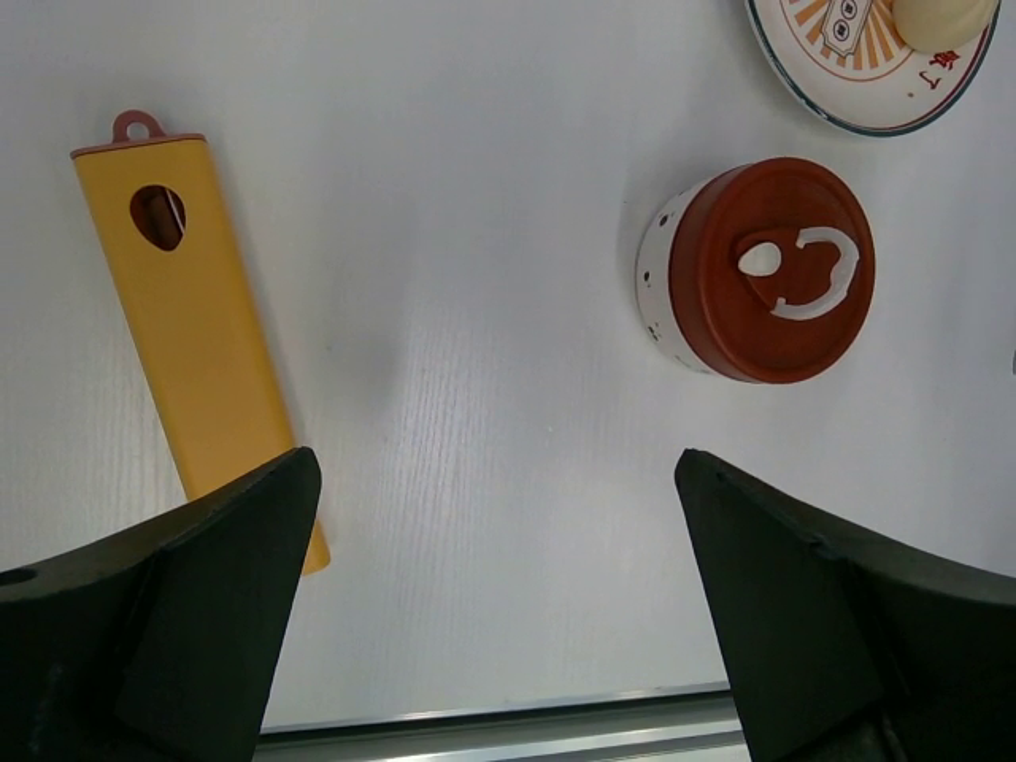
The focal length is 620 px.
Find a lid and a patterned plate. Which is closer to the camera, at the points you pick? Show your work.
Lid: pixel (773, 250), depth ≈ 30.1 cm
Patterned plate: pixel (837, 51), depth ≈ 37.6 cm
Comparison: 30.1 < 37.6
Closer to the camera: lid
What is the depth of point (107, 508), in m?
0.28
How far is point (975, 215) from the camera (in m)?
0.43
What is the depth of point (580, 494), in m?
0.36
